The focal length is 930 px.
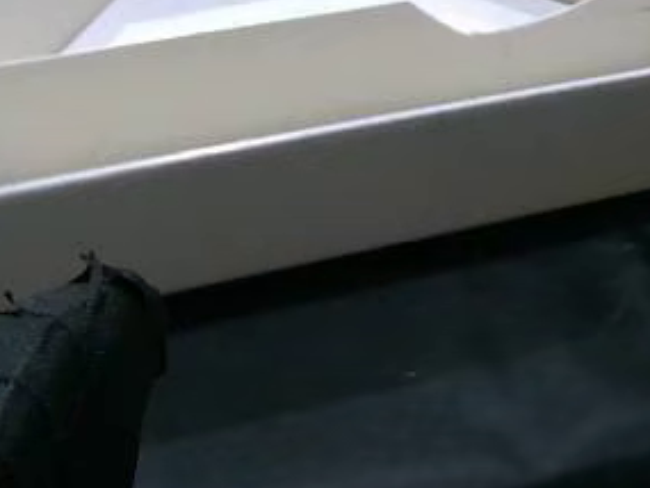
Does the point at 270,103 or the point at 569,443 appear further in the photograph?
the point at 270,103

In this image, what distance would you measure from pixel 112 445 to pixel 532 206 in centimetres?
11.5

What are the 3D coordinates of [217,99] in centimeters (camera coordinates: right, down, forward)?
(-2.2, -3.0, 19.6)

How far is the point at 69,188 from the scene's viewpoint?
6.05 inches

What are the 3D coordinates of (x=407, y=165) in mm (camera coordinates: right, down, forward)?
(15, -14, 168)

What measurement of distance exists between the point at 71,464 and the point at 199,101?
12.6 centimetres

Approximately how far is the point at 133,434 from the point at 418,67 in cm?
12.9

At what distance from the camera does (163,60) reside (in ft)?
0.62

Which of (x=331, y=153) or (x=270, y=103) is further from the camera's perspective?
(x=270, y=103)

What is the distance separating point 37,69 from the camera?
184 mm

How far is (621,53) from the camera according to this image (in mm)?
215

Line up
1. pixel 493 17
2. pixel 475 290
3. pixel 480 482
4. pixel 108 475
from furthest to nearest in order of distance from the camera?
pixel 493 17 > pixel 475 290 > pixel 480 482 > pixel 108 475

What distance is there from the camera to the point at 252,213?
16.6cm

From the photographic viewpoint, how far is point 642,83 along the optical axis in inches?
6.67

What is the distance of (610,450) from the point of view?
5.77 inches

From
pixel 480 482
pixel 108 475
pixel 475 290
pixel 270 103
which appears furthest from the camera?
pixel 270 103

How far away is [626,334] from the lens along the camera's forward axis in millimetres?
163

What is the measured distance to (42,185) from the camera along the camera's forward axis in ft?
0.50

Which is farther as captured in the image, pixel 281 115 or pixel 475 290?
pixel 281 115

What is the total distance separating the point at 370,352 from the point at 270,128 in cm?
6.2

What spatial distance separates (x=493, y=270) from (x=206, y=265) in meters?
0.05

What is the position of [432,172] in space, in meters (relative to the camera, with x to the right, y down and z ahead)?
(0.020, -0.013, 0.171)

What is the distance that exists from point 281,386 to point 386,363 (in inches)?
0.72
